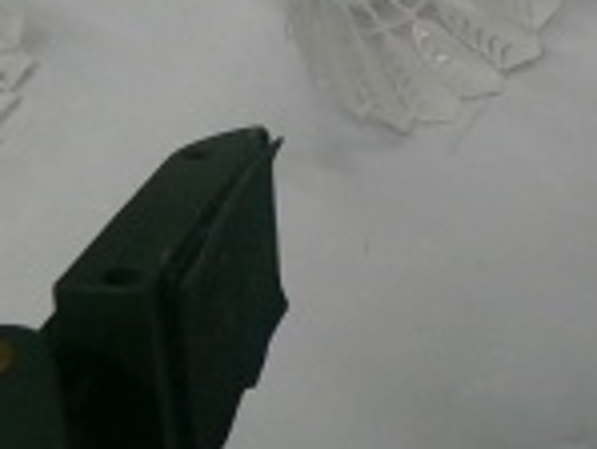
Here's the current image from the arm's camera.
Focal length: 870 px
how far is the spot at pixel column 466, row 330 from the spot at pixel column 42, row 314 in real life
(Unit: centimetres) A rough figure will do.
Somewhere around 9 centimetres.
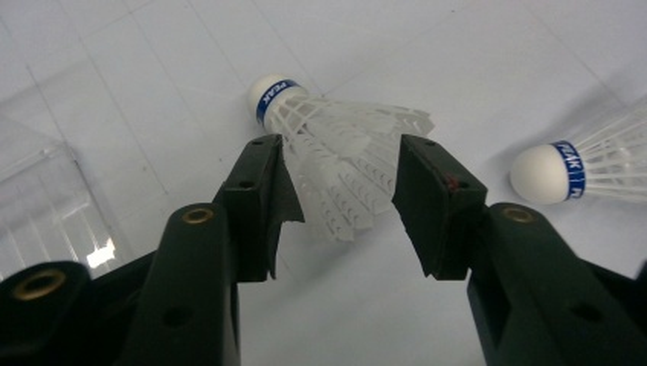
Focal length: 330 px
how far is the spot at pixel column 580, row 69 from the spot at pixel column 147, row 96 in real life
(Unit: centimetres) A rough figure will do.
Somewhere around 22 centimetres.
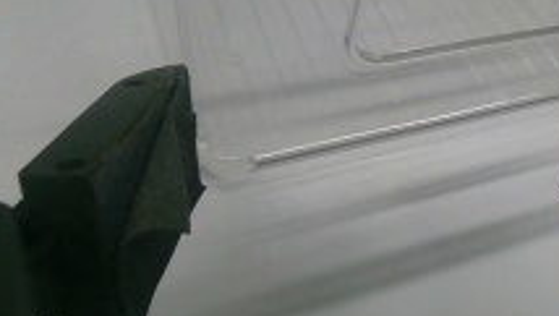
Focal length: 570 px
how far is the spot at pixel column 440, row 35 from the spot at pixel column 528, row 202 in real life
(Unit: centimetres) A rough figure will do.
Somewhere around 7 centimetres.
